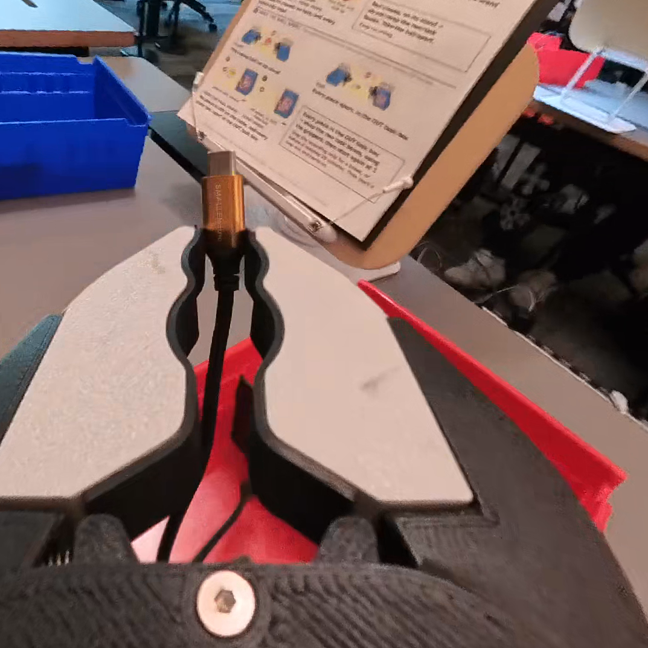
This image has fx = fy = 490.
the spot at 314,175 distance from lens: 48 cm
depth of the spot at 545,168: 188 cm
farthest of the spot at 258,156 and the spot at 324,481: the spot at 258,156
the spot at 502,154 camera distance: 249 cm
viewer distance to the spot at 323,21: 48 cm
the spot at 511,69 distance from viewpoint: 41 cm
